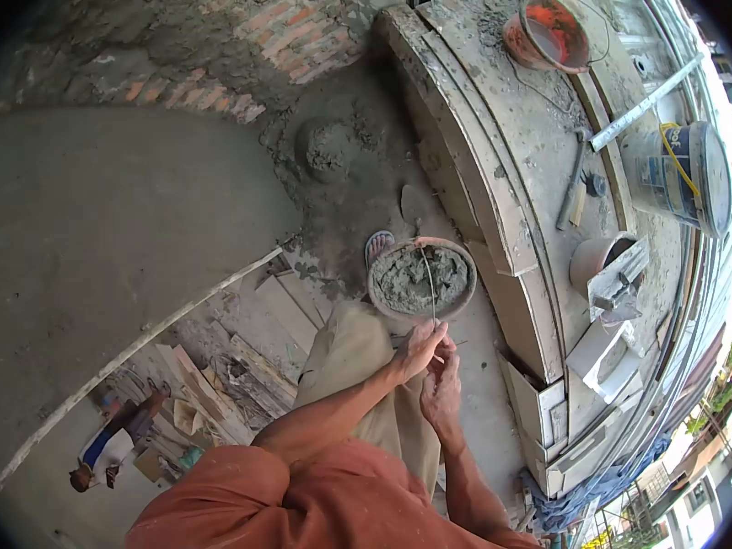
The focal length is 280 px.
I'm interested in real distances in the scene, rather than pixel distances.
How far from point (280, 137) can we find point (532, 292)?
1.019m

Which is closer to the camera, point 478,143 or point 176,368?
point 478,143

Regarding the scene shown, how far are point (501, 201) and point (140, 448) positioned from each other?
4.126m

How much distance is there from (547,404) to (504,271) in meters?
0.563

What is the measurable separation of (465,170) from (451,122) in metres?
0.131

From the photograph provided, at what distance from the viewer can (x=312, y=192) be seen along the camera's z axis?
1.041 meters

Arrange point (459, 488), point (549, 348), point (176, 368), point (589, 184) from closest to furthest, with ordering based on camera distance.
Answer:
point (459, 488) → point (589, 184) → point (549, 348) → point (176, 368)

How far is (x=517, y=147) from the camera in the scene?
1.874ft

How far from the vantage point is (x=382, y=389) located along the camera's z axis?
0.438 metres

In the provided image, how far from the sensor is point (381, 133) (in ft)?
3.063

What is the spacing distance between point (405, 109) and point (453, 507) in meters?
1.137

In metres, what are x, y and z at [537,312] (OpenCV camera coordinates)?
(0.507, 0.108, 0.716)

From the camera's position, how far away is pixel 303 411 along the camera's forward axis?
1.224 feet

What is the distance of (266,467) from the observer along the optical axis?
0.238 m

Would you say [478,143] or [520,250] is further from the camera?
[520,250]

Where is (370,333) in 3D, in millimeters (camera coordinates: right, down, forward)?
(10, 140, 658)

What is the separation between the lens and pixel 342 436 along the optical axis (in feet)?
1.290

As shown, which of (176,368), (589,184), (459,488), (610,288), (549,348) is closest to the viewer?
(459,488)

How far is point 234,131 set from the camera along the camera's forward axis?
808mm

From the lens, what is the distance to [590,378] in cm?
60.9

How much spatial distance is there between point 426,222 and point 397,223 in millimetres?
112

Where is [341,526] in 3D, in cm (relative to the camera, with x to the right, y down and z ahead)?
(-2.0, 21.3, 16.6)
